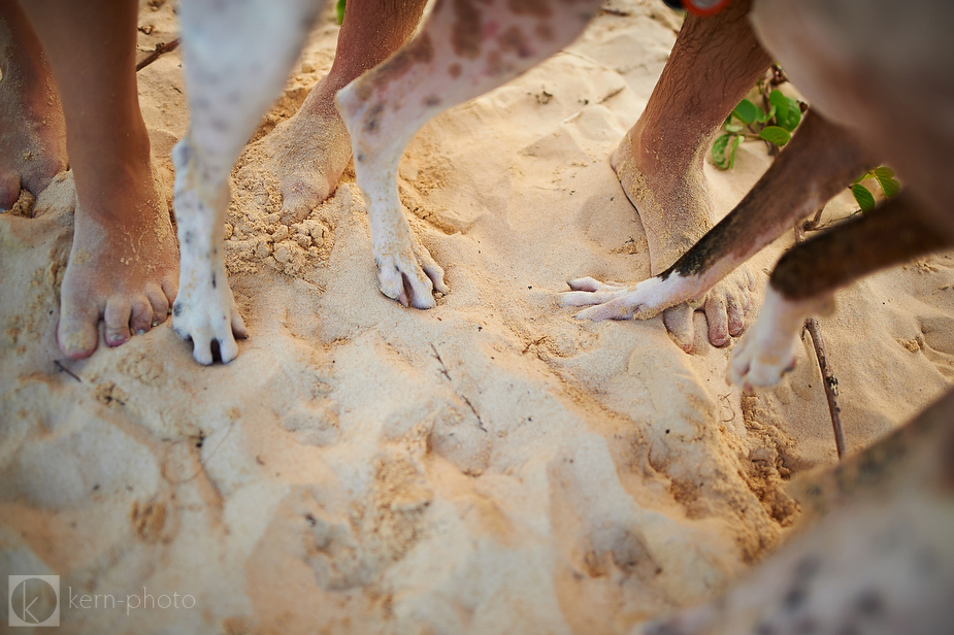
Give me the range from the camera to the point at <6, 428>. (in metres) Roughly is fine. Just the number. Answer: 0.45
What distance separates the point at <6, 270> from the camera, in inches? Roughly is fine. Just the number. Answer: 20
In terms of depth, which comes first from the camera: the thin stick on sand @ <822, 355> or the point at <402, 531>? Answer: point at <402, 531>
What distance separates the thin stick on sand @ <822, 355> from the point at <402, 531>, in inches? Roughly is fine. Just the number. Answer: 15
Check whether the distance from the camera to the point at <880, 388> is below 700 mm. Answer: yes
